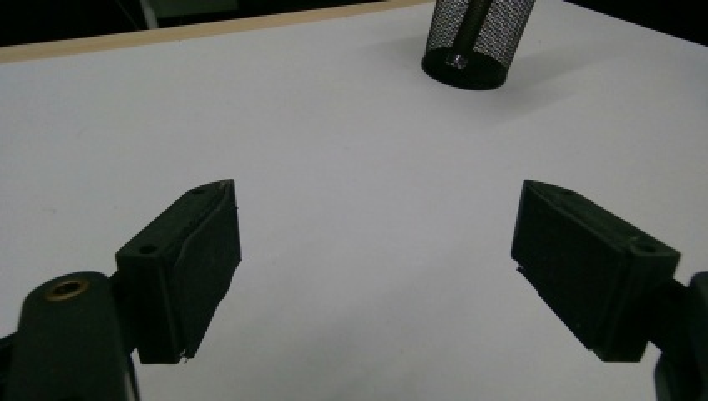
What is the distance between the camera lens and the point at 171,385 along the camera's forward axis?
13.4 cm

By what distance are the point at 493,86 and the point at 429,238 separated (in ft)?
0.680

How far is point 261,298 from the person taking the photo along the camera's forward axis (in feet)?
0.536

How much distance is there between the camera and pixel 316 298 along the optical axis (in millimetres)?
166

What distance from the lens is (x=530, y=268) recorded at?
9.6 centimetres

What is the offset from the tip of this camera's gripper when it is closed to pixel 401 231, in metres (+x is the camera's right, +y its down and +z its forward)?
(0.016, 0.015, 0.089)

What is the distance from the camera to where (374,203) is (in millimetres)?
215

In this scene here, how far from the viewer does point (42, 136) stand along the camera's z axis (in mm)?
231

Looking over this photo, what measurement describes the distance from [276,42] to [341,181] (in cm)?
22.5

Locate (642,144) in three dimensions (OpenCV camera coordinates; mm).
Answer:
(232, -45, 290)

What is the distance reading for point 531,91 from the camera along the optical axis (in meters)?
0.342

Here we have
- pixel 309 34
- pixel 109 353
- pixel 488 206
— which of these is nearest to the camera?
pixel 109 353

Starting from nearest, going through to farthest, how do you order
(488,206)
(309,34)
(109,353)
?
1. (109,353)
2. (488,206)
3. (309,34)

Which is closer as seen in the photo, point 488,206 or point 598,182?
point 488,206

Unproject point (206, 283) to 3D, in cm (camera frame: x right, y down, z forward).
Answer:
(-3.3, 1.9, 8.2)

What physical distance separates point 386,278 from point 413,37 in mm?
331

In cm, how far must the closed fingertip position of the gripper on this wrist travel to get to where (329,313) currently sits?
7.2

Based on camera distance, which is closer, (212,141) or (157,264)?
(157,264)

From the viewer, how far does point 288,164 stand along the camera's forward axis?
0.765ft

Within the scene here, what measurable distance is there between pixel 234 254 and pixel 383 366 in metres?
0.084

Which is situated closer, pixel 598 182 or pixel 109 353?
pixel 109 353

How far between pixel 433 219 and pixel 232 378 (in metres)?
0.130

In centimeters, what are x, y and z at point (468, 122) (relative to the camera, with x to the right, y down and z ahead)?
(9.2, -6.3, 29.1)

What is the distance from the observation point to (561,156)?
26.8 cm

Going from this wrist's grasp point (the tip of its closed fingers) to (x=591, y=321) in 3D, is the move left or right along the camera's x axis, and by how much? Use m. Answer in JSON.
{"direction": "right", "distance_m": 0.041}

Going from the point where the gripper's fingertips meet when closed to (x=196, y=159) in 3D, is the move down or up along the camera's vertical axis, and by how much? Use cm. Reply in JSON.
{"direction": "up", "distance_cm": 2.8}
